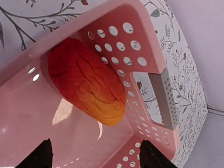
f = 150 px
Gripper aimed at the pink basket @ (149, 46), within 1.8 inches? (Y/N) N
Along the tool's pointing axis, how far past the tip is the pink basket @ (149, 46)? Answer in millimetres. Approximately 34 millimetres.
